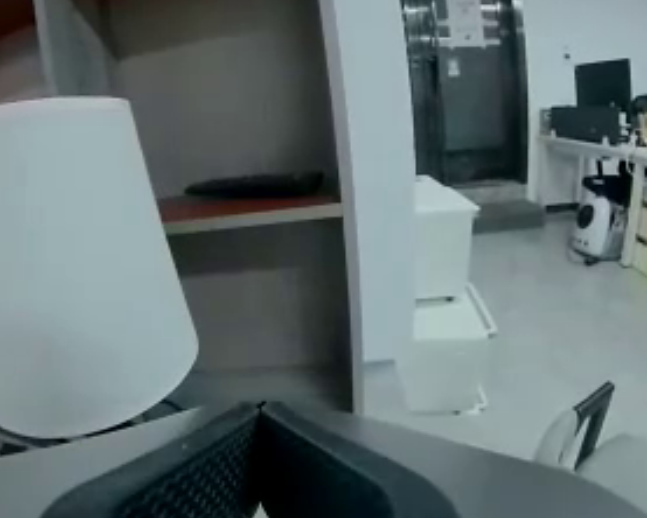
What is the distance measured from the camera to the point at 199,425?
9.3 centimetres

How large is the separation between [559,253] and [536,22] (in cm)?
217.6

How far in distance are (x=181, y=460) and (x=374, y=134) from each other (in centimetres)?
41.8

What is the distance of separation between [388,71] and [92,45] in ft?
1.159

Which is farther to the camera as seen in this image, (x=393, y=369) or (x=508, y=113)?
(x=508, y=113)

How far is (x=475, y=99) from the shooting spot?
9.922ft

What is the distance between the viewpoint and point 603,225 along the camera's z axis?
2.357 m

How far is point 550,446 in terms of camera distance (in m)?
0.513

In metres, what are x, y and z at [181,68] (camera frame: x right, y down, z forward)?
(-0.166, -0.226, 0.361)

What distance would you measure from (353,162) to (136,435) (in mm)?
404

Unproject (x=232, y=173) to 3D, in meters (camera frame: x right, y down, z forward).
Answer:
(-0.111, -0.105, 0.416)

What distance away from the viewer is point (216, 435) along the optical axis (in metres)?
0.089

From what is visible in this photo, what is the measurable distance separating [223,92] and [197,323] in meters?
0.328

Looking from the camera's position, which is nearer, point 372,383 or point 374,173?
point 374,173

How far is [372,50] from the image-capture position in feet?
1.254

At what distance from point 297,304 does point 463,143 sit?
322.7 cm

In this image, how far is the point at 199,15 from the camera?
0.336 meters

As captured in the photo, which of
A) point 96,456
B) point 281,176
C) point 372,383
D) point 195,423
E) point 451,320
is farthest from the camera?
point 451,320

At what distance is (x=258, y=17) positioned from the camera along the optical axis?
342mm

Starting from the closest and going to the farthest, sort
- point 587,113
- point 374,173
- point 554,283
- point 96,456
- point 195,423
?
point 96,456 < point 195,423 < point 374,173 < point 554,283 < point 587,113

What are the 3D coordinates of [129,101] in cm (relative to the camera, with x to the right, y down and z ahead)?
(-23.8, -19.4, 37.0)

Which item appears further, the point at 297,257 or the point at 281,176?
the point at 297,257

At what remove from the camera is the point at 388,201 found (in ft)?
1.522
